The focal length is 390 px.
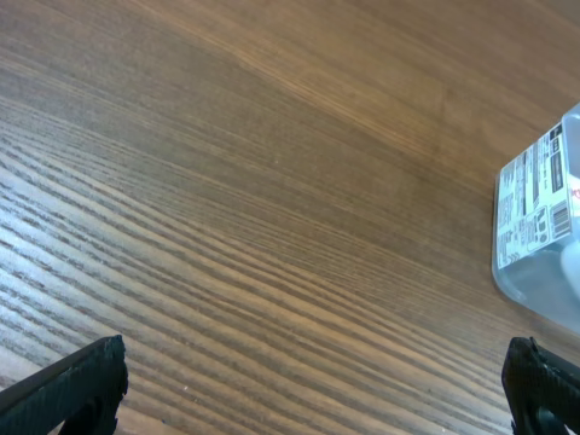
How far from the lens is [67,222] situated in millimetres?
187

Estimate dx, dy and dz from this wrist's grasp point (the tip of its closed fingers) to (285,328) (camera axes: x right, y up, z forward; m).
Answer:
(-0.008, -0.021, 0.099)

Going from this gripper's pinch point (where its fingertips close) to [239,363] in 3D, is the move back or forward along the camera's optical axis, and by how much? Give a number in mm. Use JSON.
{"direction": "forward", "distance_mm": 86}

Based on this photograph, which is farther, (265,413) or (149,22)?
(149,22)

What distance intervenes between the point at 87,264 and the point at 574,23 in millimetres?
637

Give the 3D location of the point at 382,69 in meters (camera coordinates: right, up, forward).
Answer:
(0.076, 0.121, 0.316)

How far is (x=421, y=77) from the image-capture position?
32.8 cm

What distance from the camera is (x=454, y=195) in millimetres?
275

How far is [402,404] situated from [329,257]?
3.31 inches

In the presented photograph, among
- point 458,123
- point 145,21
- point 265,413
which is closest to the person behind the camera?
point 265,413

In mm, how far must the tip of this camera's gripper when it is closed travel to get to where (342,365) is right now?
109

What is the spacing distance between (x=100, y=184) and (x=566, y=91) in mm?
460

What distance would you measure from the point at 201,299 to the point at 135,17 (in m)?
0.19

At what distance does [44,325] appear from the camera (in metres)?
0.17

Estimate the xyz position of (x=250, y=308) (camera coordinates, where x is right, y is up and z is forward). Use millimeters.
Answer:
(-19, -45, 194)

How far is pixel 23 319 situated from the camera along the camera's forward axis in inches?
6.47

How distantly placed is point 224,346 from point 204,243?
52 millimetres

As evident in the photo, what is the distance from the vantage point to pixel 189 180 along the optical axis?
0.707 ft

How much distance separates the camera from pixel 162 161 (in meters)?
0.22

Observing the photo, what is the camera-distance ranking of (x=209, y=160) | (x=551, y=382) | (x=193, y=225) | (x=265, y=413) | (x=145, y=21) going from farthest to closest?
(x=145, y=21)
(x=209, y=160)
(x=193, y=225)
(x=265, y=413)
(x=551, y=382)

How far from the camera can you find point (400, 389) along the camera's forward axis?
0.646ft

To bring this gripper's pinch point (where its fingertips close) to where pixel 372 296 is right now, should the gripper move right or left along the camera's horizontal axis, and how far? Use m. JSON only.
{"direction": "right", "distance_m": 0.040}

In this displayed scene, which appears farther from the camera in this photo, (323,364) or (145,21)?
(145,21)

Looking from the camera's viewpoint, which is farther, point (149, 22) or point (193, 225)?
point (149, 22)

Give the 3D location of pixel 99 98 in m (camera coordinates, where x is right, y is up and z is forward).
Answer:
(-0.104, 0.065, 0.222)

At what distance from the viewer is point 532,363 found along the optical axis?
79 mm

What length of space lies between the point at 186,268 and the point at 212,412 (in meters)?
0.07
